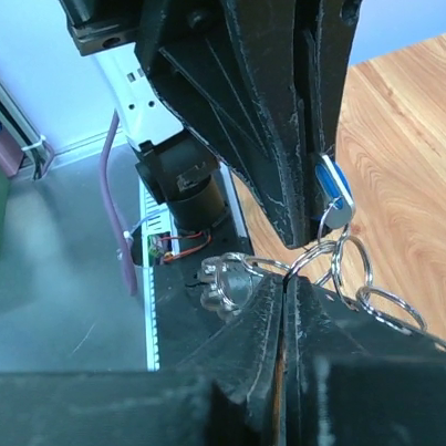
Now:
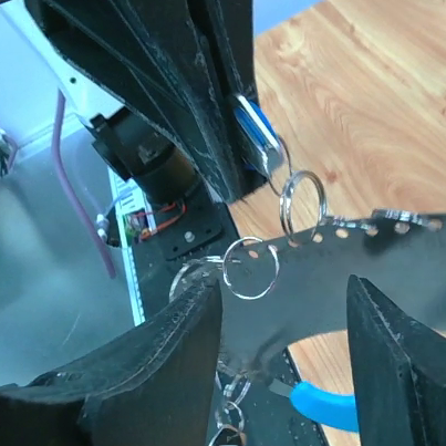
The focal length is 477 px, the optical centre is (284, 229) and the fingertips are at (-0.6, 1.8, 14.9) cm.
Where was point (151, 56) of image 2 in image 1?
[245, 110]
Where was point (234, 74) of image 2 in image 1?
[319, 134]
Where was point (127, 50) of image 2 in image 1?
[226, 102]
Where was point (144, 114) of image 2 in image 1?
[224, 157]
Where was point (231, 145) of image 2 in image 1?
[305, 197]
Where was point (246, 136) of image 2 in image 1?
[321, 191]
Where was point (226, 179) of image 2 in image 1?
[293, 227]
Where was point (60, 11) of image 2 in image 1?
[171, 61]
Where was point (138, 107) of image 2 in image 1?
[220, 151]
